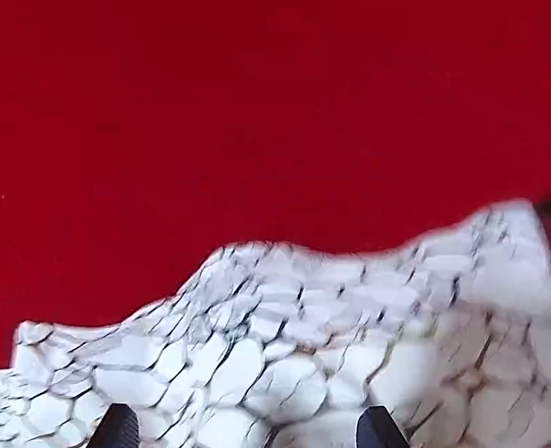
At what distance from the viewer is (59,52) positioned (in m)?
0.30

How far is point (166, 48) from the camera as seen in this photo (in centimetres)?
26.1

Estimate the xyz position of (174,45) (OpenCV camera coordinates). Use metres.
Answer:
(-0.061, -0.116, 0.259)

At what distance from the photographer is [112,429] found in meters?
0.10

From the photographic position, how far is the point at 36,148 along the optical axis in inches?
12.78

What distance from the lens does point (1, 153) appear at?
1.136ft

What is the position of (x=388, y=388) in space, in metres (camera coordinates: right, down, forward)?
(0.046, 0.064, 0.162)

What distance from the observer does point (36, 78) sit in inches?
12.29

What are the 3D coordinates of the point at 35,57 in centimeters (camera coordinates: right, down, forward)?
(-19.4, -14.7, 30.8)

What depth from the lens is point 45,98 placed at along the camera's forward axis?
1.022 feet

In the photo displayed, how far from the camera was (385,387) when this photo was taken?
163 mm

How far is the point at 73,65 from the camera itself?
294 mm

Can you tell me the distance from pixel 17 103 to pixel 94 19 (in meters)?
0.11
